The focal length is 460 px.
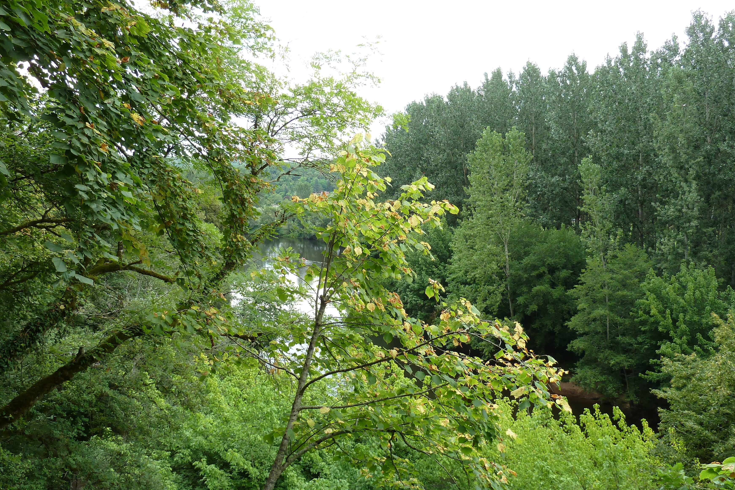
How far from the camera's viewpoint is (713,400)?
894 cm

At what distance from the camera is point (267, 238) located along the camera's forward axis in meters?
7.30

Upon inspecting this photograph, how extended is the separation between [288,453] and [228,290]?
20.9 feet

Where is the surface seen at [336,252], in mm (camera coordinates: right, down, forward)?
(-266, 61, 3976)

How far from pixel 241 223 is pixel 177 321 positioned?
5.74 ft

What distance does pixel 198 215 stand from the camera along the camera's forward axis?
6032mm

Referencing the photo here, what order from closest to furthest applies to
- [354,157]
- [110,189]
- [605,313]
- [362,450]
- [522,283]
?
1. [110,189]
2. [354,157]
3. [362,450]
4. [605,313]
5. [522,283]

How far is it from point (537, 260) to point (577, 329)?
463 cm

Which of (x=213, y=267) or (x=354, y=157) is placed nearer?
(x=354, y=157)

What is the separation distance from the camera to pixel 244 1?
9232 millimetres

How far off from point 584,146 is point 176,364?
99.2 feet

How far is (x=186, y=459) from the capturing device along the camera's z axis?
8.14 m

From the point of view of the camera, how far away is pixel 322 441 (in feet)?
11.6

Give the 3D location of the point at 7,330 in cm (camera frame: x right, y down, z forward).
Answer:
(-520, 123, 671)

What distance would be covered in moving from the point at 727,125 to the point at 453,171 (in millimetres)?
19273

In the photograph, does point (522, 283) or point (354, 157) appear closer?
point (354, 157)

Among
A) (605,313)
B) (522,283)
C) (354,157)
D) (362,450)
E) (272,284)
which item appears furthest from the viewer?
(522,283)

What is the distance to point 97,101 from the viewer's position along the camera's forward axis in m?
2.84

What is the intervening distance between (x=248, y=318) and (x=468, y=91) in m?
39.5

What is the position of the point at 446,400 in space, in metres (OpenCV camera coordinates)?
(0.59, 1.16, 3.47)

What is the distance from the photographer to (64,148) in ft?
7.89

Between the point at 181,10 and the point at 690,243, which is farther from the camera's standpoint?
the point at 690,243

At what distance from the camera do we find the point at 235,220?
4965mm
